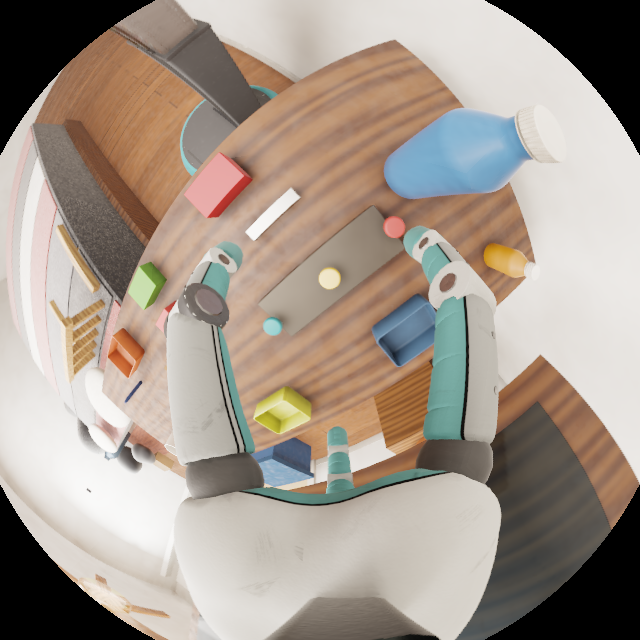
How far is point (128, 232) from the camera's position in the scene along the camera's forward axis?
847mm

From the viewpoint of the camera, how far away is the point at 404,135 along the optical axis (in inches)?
9.97

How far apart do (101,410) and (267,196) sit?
55.12 inches

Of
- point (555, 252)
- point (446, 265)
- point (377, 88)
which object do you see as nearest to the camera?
point (446, 265)

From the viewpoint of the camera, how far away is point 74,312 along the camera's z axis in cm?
66.5

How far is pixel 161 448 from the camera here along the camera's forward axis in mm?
2467

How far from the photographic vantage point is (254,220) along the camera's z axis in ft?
1.073

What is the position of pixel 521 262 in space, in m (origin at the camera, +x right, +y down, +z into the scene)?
(0.346, -0.099, 0.248)

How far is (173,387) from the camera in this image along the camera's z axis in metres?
0.042

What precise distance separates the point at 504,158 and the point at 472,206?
0.280m

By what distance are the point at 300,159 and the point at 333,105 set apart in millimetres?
121

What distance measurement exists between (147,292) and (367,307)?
44.3 cm

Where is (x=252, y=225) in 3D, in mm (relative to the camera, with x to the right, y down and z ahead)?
(-110, -154, 319)

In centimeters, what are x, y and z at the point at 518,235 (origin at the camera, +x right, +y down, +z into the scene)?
(44.7, -19.0, 31.5)

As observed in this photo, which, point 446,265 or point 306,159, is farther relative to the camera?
point 306,159

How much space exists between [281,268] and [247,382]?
29.0 cm

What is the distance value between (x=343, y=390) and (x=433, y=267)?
466 mm

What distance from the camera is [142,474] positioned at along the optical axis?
95.37 inches

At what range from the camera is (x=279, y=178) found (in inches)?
11.64

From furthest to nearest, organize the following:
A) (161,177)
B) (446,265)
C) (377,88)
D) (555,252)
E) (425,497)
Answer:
(161,177), (555,252), (377,88), (446,265), (425,497)

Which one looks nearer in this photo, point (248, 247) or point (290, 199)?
point (290, 199)

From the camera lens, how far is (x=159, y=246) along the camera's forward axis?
337 millimetres
